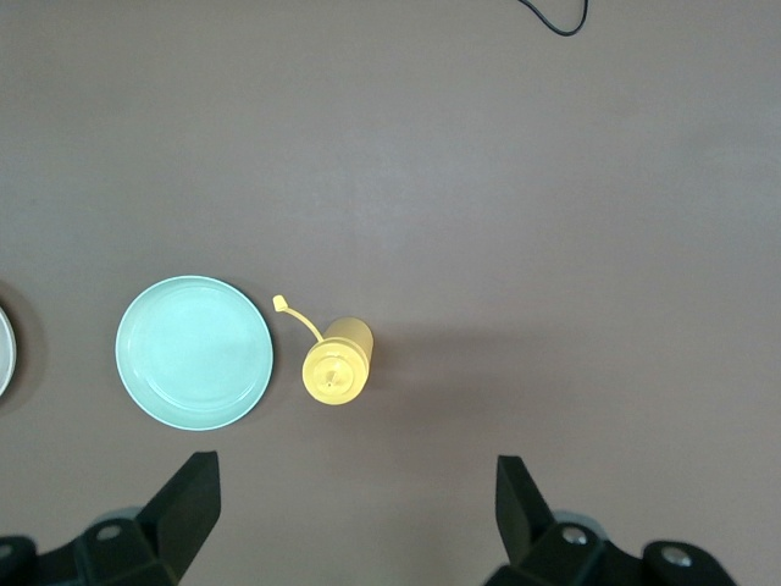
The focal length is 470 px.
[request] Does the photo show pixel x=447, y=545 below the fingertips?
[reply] yes
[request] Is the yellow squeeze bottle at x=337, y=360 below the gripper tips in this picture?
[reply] no
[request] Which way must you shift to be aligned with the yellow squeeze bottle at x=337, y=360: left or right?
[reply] left
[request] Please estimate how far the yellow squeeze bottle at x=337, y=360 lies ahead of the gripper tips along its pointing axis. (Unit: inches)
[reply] 11.0
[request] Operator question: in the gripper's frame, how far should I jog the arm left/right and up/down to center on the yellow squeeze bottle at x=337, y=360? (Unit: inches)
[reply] 1.5 left, 1.4 down
